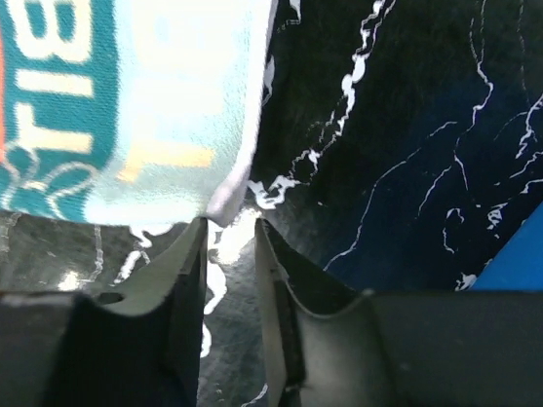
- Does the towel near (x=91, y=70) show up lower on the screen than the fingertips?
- No.
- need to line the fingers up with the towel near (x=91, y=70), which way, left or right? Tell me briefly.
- That's left.
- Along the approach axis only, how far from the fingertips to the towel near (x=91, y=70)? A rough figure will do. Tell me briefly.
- 3 inches ahead.
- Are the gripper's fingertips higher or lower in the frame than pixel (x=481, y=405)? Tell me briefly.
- In the frame, the gripper's fingertips appear higher than pixel (x=481, y=405).
